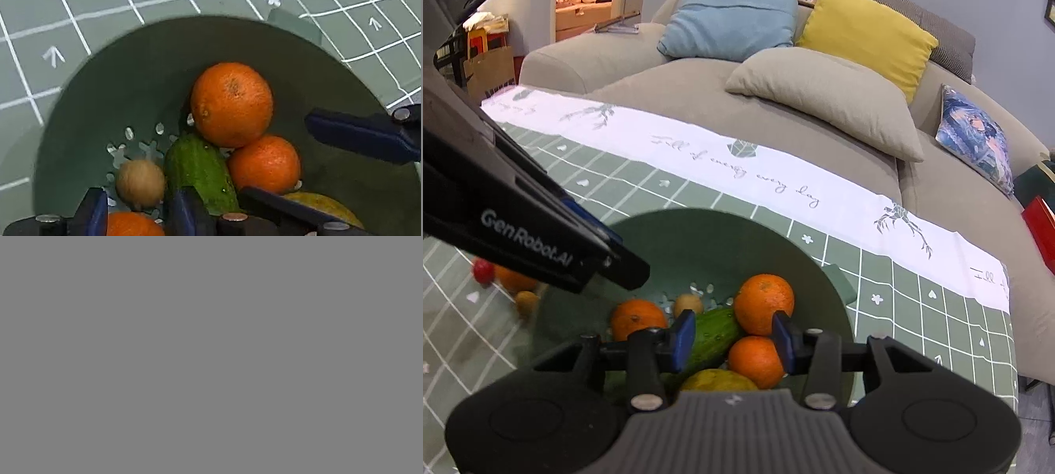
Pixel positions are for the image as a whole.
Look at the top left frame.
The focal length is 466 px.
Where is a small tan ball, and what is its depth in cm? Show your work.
Location: (140, 183)
Opposite edges: (116, 189), (165, 180)
Span in pixels = √((165 − 116)² + (189 − 180)²) = 50 px
Real span ≈ 2.7 cm
Distance from the camera = focal length × real span ÷ span in pixels = 466 × 2.7 ÷ 50 = 25.2 cm
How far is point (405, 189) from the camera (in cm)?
21.6
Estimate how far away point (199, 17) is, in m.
0.23
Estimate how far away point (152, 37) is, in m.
0.23
